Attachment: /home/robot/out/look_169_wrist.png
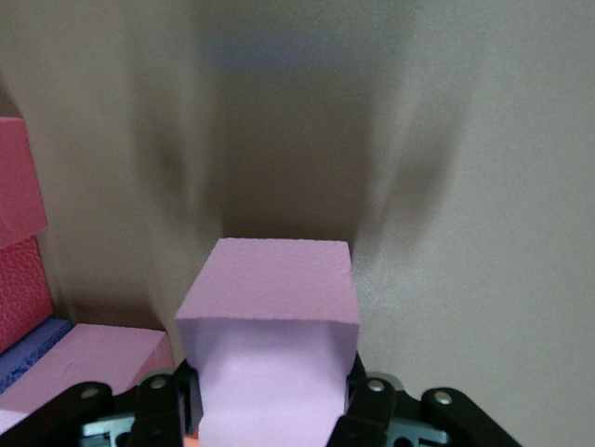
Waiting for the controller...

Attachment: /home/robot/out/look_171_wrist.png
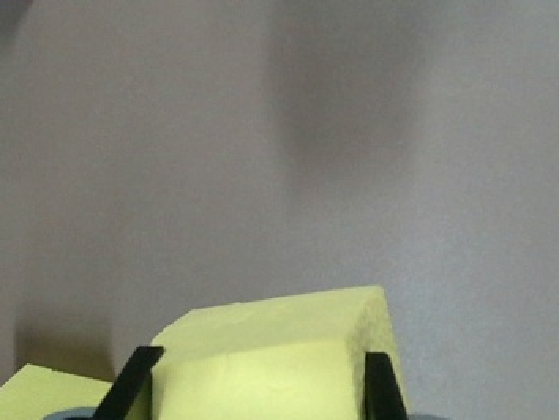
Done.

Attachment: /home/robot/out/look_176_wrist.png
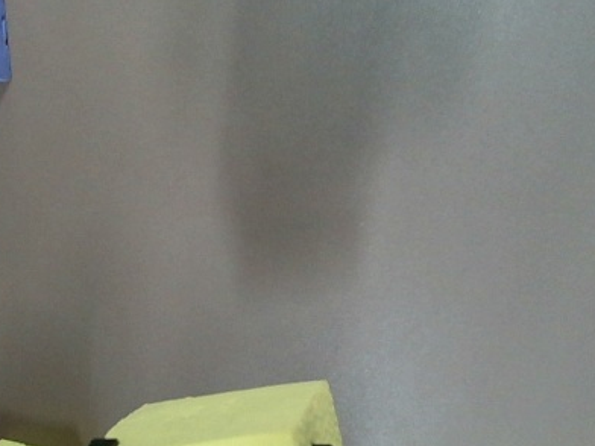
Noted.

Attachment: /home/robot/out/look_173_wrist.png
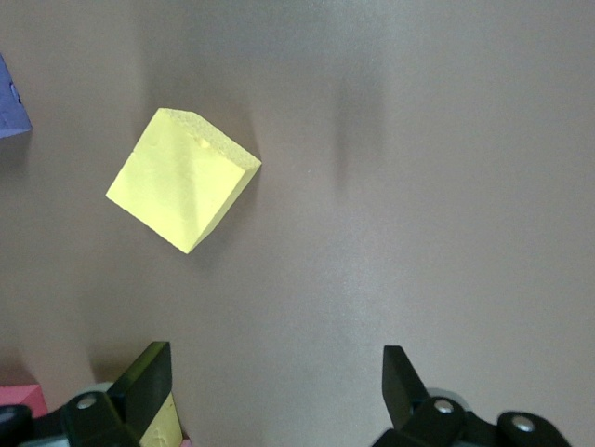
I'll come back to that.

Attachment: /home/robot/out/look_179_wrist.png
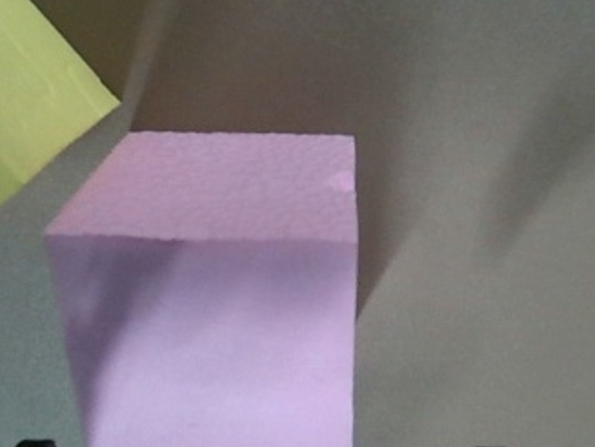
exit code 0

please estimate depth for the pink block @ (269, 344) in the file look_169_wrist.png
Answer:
11.5 centimetres
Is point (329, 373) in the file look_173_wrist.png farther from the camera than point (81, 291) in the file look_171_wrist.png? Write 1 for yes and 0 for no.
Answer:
0
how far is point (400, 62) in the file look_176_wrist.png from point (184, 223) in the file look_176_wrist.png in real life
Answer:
13.6 centimetres
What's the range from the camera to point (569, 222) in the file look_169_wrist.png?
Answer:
15.7 centimetres
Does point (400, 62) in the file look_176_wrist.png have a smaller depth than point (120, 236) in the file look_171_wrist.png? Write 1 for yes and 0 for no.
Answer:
1
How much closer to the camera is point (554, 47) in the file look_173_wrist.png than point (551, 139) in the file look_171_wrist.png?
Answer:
5.7 centimetres
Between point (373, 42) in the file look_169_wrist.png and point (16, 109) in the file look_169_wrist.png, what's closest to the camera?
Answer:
point (373, 42) in the file look_169_wrist.png
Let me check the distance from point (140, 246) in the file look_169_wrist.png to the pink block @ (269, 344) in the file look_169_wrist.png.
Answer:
11.5 centimetres
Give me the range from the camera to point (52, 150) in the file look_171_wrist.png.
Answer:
34.3 centimetres
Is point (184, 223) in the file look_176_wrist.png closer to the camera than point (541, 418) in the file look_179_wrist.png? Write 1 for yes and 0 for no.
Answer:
0
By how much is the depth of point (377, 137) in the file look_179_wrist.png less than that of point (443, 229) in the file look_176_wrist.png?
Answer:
11.9 centimetres
